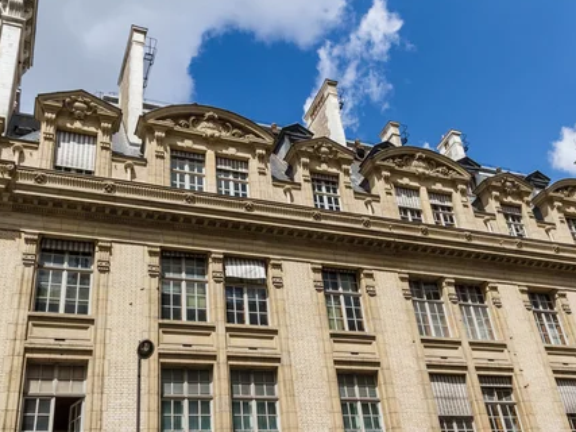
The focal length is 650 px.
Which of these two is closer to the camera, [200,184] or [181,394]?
[181,394]

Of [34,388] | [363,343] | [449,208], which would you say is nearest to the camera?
[34,388]

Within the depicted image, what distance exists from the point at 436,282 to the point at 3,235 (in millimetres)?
13421

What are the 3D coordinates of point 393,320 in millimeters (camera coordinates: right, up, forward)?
(3282, -3261, 20108)

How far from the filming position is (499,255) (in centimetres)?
2299

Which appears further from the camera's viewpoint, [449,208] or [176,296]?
[449,208]

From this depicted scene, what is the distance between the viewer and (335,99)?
91.6 feet

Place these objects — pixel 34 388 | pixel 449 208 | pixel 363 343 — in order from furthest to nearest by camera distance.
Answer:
pixel 449 208 > pixel 363 343 > pixel 34 388

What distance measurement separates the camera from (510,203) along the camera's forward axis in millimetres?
26012

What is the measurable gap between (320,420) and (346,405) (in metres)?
1.13

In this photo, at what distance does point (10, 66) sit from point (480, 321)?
17.3 m

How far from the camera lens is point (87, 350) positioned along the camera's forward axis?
16.3 m

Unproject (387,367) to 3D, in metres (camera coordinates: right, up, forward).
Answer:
(2.95, -4.49, 19.05)

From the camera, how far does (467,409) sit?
1950cm

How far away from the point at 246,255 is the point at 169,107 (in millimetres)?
5637

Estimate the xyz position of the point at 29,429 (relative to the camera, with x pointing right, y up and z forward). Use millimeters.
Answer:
(-5899, -4881, 15074)

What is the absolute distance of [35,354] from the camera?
624 inches

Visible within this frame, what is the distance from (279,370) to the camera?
17809 mm

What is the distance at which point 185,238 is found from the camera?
1909cm

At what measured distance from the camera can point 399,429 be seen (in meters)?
17.9

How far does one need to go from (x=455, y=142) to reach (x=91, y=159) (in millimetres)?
18120

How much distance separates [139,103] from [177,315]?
882 cm

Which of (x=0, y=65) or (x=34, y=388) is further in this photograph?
(x=0, y=65)
